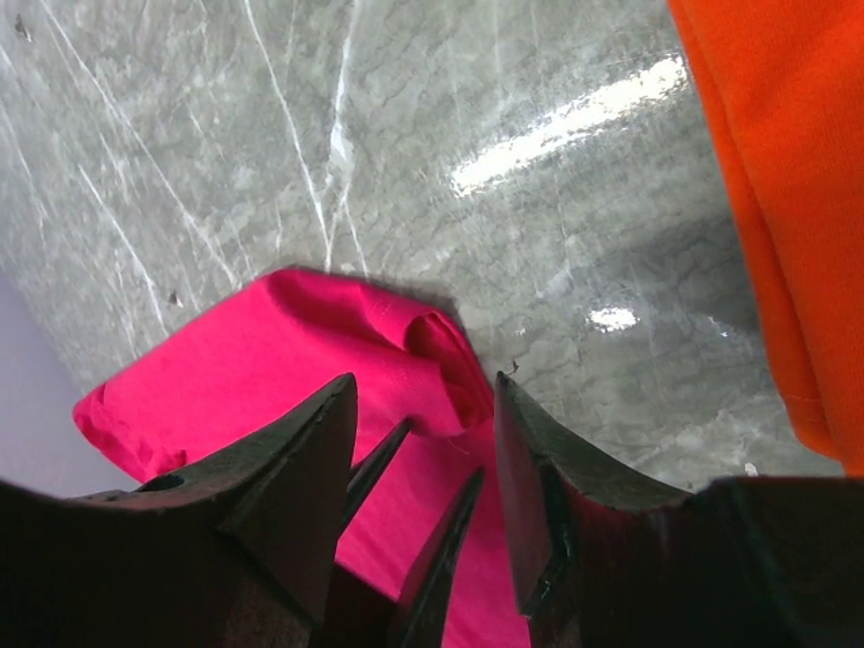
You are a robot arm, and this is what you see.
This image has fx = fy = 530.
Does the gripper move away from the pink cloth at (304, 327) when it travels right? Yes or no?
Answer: yes
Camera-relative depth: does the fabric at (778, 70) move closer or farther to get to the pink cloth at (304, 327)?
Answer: farther
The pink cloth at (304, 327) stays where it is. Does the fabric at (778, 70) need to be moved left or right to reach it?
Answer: left
